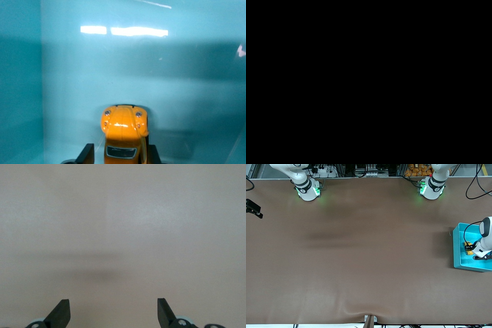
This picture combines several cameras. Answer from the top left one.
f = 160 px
<question>How big is the gap between the gripper tips and the car @ <123, 129>? Roughly is fine.</question>
<answer>Approx. 39 mm.</answer>
